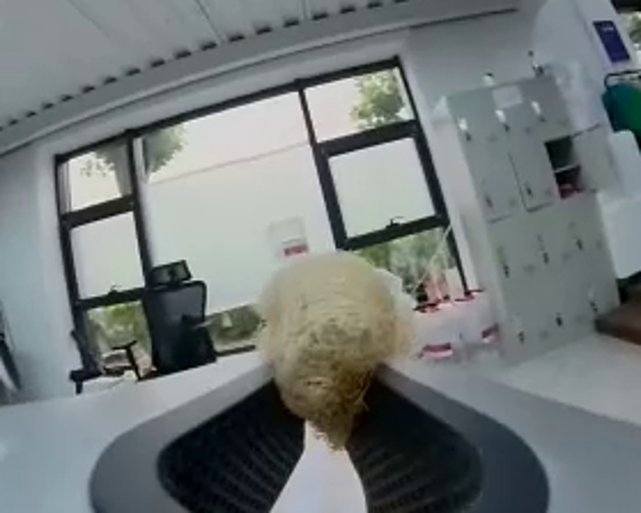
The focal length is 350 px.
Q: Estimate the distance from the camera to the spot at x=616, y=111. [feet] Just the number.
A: 6.8
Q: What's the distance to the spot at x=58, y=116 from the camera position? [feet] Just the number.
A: 8.4
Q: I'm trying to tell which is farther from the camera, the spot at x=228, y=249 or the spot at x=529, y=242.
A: spot at x=228, y=249
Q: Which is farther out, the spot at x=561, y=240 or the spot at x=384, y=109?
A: spot at x=384, y=109
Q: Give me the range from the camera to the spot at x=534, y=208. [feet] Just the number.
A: 6.6
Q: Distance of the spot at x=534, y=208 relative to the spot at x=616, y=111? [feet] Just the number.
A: 4.2
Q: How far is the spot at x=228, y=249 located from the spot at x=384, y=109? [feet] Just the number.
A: 6.0
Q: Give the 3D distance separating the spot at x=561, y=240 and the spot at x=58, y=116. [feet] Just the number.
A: 13.7
